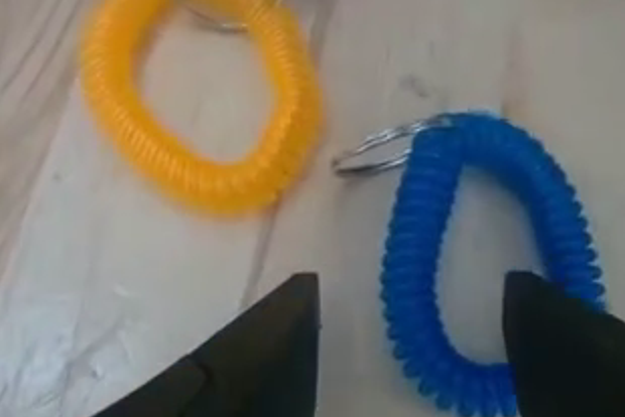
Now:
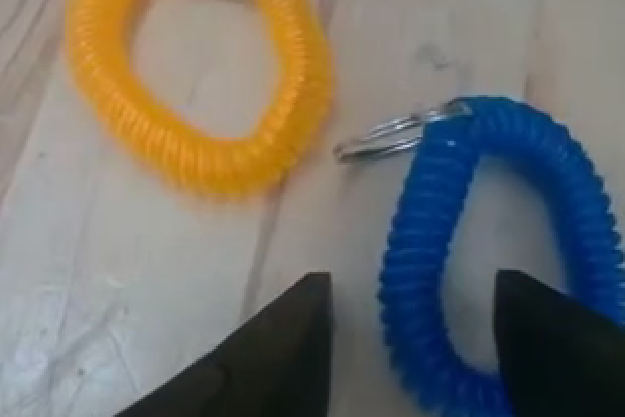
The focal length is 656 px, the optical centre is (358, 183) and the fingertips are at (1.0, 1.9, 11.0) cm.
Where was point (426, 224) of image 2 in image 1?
[419, 229]
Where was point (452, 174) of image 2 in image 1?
[440, 183]
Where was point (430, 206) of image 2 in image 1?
[421, 212]
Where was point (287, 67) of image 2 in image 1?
[281, 96]
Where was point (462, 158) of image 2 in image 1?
[448, 168]
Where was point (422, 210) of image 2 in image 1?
[414, 216]
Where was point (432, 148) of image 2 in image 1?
[420, 160]
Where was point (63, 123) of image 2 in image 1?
[77, 147]
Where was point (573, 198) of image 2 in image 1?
[549, 204]
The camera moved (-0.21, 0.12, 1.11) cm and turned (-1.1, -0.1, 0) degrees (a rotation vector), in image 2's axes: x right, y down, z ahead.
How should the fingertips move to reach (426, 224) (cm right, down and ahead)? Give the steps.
Same point in image 1: (419, 229)
Lens distortion: small
Corrected for the turn = (419, 229) rotated by (1.1, 0.1, 0) degrees = (420, 216)
Parallax in y = 216 - 224 = -8 px, too small to triangulate
Depth by eye ≈ 10.7 cm
Right of the camera = (x - centre x) · depth / focal length = (426 - 358) · 10.7 / 656 = 1.1 cm
Down from the camera = (y - centre y) · depth / focal length = (224 - 183) · 10.7 / 656 = 0.7 cm
Offset = (right, down, depth) - fingertips = (1.1, 0.7, 10.7) - (1.0, 1.9, 11.0) = (0.1, -1.2, -0.3) cm
If I closed now, would that point be between the fingertips? maybe
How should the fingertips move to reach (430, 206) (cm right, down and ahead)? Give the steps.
Same point in image 1: (421, 212)
Lens distortion: small
Corrected for the turn = (421, 212) rotated by (1.1, 0.1, 0) degrees = (422, 199)
Parallax in x = 422 - 430 = -8 px, too small to triangulate
Depth by eye ≈ 10.8 cm
Right of the camera = (x - centre x) · depth / focal length = (430 - 358) · 10.8 / 656 = 1.2 cm
Down from the camera = (y - centre y) · depth / focal length = (206 - 183) · 10.8 / 656 = 0.4 cm
Offset = (right, down, depth) - fingertips = (1.2, 0.4, 10.8) - (1.0, 1.9, 11.0) = (0.2, -1.5, -0.2) cm
If I closed now, would that point be between the fingertips? maybe
